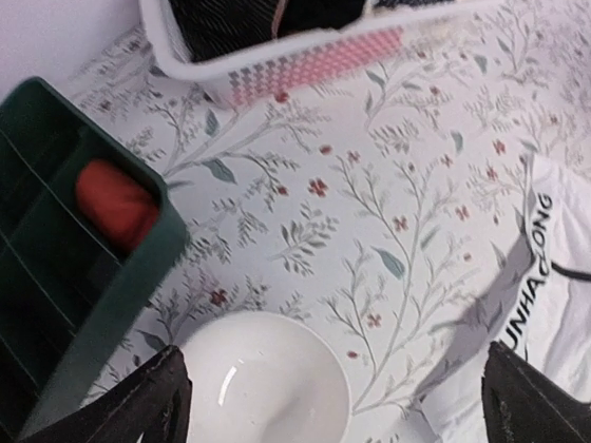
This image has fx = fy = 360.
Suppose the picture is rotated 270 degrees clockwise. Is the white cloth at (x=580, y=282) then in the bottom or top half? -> Top
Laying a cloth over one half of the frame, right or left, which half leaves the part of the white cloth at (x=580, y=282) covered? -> Right
